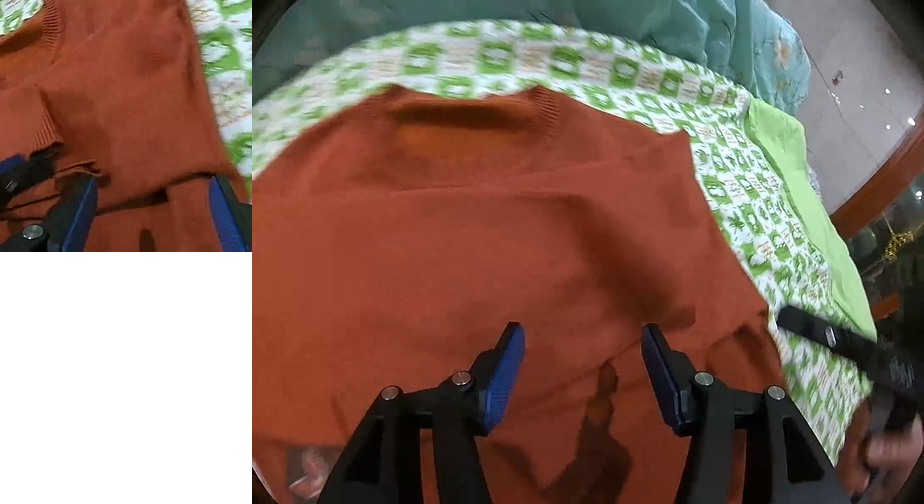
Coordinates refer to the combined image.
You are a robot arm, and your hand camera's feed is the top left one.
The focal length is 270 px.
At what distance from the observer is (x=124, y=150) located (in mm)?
194

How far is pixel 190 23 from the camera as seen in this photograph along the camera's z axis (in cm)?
20.4

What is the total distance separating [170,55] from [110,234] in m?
0.14

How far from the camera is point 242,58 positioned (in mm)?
183

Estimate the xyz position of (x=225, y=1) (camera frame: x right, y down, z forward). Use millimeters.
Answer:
(83, -105, 205)

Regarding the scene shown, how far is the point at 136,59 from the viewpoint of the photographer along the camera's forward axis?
0.22 metres

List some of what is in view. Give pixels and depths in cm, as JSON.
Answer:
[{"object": "sweater", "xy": [119, 84], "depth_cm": 22.2}]

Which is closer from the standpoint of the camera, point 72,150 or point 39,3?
point 72,150

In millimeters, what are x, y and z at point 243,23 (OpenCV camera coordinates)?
(91, -80, 190)

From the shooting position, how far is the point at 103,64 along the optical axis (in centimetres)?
24.1

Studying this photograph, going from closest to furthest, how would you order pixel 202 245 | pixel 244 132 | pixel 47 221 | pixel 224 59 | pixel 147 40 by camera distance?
pixel 47 221
pixel 202 245
pixel 244 132
pixel 224 59
pixel 147 40

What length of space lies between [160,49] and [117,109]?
2.28 inches

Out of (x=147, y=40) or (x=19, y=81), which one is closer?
(x=147, y=40)

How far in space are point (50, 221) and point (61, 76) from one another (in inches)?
7.90

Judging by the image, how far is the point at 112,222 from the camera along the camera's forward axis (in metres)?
0.18

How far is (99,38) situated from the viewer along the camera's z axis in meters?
0.26

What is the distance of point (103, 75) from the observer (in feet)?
0.77

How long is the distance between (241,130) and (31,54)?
259mm
